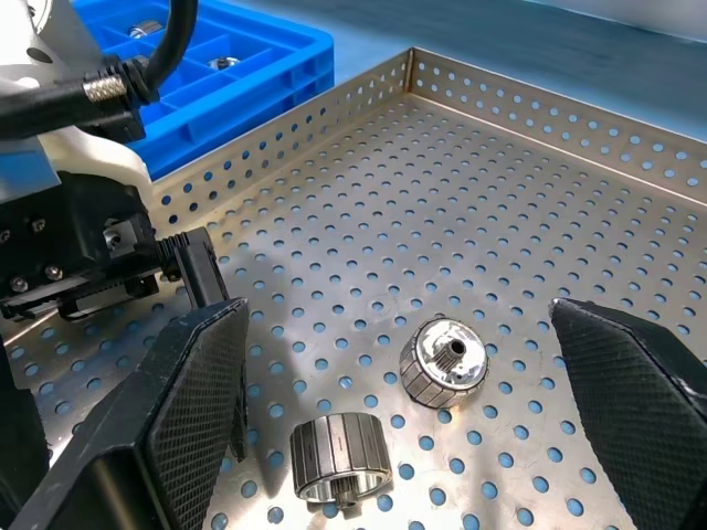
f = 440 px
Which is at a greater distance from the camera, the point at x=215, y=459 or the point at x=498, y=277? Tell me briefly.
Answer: The point at x=498, y=277, I'd say.
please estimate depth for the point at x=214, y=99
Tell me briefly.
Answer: The depth is 286 millimetres.
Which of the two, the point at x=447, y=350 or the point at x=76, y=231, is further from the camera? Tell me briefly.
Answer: Probably the point at x=447, y=350.
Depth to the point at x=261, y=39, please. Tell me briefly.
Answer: Looks like 378 millimetres.
